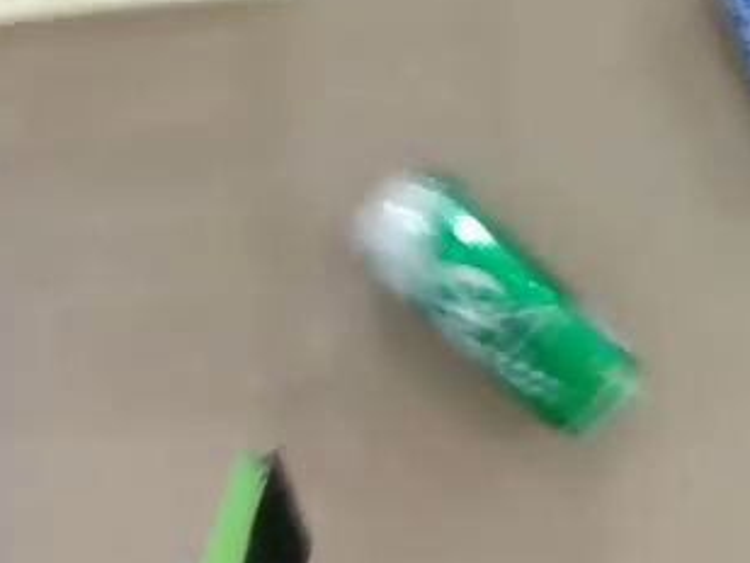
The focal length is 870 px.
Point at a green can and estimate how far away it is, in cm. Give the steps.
Pixel: (423, 236)
Edge pixels: (454, 344), (535, 260)
Size in the image = √((535 − 454)² + (344 − 260)²) = 117 px
Physical size ≈ 4.8 cm
Distance from the camera = focal length × physical size ÷ size in the image = 870 × 4.8 ÷ 117 = 35.7 cm
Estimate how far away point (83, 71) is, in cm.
39.7
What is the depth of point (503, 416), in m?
0.415
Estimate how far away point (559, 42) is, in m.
0.434
